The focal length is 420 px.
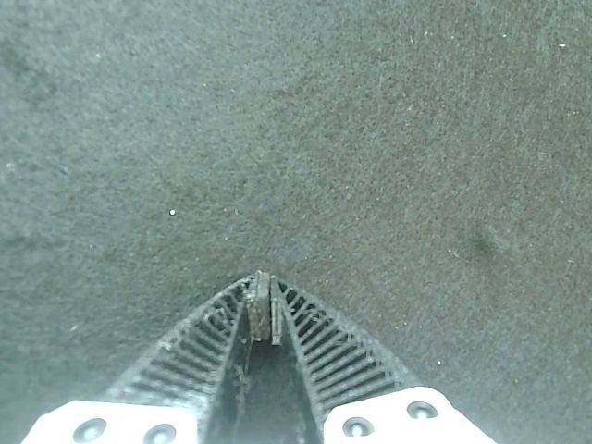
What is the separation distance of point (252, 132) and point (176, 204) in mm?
35

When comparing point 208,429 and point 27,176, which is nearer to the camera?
point 208,429

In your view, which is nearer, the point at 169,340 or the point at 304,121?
the point at 169,340

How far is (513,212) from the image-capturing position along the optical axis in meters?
0.158

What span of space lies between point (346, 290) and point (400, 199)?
3.8 cm

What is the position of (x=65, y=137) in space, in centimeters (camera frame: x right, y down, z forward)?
(-7.0, -2.4, 13.1)

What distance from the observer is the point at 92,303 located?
0.431ft

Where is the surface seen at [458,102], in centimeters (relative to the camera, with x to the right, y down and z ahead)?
(6.2, -4.2, 15.6)

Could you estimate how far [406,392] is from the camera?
0.086 metres

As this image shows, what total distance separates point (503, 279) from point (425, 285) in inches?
1.20

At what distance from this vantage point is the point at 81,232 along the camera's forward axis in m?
0.130

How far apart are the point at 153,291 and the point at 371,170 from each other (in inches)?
3.32

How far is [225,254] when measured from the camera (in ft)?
0.454

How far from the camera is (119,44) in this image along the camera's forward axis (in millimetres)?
137

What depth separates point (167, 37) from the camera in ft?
0.462

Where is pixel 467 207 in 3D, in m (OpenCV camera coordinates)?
(0.065, -0.003, 0.155)

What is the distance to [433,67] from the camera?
0.155 metres

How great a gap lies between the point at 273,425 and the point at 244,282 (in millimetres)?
45

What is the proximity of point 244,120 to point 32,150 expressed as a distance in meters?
0.066

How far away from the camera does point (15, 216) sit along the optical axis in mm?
129

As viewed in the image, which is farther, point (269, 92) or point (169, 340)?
point (269, 92)
